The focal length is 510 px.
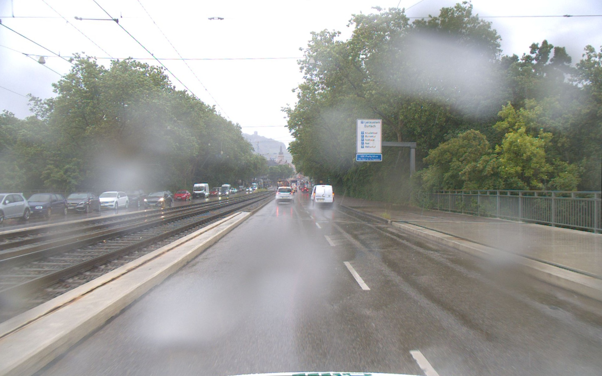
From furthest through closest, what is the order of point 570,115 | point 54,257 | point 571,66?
point 571,66
point 570,115
point 54,257

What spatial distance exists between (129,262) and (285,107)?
195 ft

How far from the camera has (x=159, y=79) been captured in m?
68.4

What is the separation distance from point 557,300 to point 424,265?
130 inches

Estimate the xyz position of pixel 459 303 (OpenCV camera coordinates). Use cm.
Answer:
(209, 153, 687)

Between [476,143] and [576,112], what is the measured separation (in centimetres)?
525

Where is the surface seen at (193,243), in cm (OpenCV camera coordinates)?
(-274, 136, 1234)

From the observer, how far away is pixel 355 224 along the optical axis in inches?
1521

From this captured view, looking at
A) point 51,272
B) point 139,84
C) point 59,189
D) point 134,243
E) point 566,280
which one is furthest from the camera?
point 139,84

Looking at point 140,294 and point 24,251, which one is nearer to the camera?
point 140,294

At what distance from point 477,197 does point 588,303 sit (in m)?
18.4

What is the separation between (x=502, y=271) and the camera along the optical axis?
9674mm

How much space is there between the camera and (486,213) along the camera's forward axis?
23.9 meters

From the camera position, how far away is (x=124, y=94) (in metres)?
54.3

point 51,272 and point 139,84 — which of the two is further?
point 139,84

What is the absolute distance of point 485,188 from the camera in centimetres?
2440

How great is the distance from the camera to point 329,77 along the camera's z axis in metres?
40.7

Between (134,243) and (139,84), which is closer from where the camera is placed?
(134,243)

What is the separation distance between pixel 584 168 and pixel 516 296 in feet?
69.6

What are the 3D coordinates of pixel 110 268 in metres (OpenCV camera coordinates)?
(-3.38, 1.38, 8.75)

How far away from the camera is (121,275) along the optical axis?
7897 millimetres

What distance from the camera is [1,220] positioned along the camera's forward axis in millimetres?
24807

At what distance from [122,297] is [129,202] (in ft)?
133
